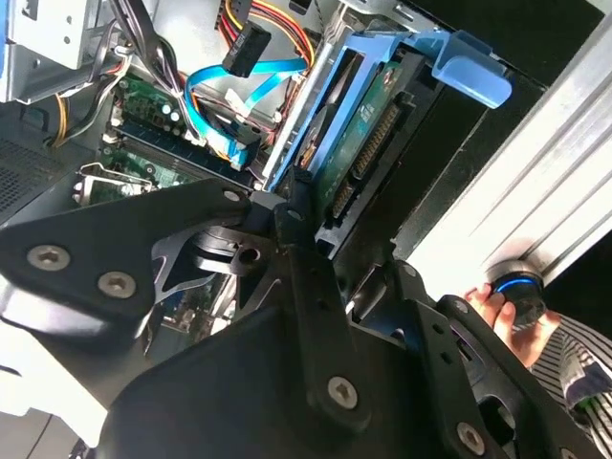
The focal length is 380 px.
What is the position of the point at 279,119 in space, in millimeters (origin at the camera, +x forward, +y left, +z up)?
(291, 19, 83)

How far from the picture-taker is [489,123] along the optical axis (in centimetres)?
19.4

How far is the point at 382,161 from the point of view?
11.4 centimetres

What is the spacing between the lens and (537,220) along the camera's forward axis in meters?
0.425

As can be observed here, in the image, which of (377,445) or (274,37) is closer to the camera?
(377,445)

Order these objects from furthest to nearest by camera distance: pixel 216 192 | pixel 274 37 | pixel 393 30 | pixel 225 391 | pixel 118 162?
pixel 118 162 > pixel 274 37 > pixel 393 30 > pixel 216 192 > pixel 225 391

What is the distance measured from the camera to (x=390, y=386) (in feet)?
0.253

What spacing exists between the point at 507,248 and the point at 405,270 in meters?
0.385

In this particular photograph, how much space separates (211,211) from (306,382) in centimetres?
5.3

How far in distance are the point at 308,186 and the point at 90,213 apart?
0.084 meters

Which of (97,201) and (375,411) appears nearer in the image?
(375,411)

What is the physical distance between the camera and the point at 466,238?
1.448ft

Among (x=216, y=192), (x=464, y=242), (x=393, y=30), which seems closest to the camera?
(x=216, y=192)

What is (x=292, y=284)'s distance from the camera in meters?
0.084

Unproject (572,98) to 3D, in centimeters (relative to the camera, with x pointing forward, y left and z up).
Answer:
(35.2, -25.2, 12.1)

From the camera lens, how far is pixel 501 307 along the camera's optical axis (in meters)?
0.438

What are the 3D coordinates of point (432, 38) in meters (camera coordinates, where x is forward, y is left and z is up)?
(0.108, -0.037, 0.054)

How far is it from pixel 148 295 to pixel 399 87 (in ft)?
0.286

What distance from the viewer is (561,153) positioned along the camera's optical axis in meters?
0.381

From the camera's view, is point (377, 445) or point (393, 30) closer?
point (377, 445)

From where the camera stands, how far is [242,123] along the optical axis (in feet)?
1.029

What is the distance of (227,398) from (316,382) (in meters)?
0.015

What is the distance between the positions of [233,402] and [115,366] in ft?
0.073
